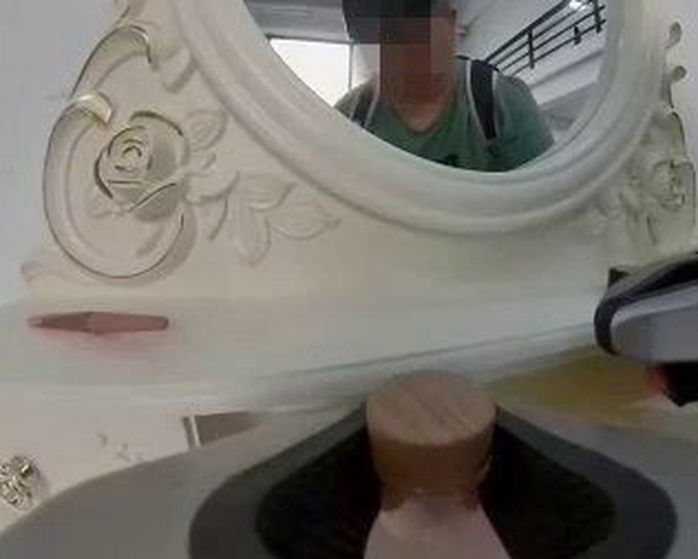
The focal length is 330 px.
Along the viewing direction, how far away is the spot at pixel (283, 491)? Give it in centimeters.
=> About 7.0 cm from the camera.
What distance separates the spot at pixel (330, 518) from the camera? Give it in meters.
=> The depth is 0.085 m.
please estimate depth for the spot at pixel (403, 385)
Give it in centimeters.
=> It's 10.0 cm away.
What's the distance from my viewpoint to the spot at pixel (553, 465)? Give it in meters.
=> I'd say 0.065 m.
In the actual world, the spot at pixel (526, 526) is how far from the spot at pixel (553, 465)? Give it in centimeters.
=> roughly 2.7 cm
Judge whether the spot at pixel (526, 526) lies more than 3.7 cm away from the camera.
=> Yes
